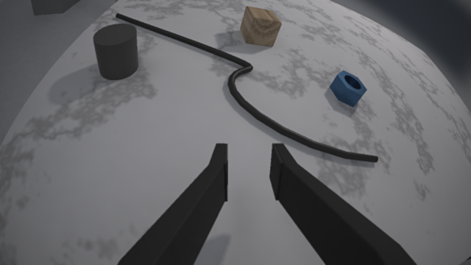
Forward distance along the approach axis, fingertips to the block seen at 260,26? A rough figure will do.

About 0.16 m.

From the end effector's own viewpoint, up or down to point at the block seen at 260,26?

Up.

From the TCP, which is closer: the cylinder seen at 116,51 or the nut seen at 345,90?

The cylinder.

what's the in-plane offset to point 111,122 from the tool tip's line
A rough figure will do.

Left: 0.10 m, up: 0.01 m.

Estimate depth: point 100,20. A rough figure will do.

About 0.24 m.

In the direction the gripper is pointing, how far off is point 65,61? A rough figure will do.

About 0.09 m.

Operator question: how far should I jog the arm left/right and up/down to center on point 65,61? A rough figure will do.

Left: 0.19 m, up: 0.06 m.

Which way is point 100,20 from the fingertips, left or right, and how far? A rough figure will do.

Left: 0.19 m.

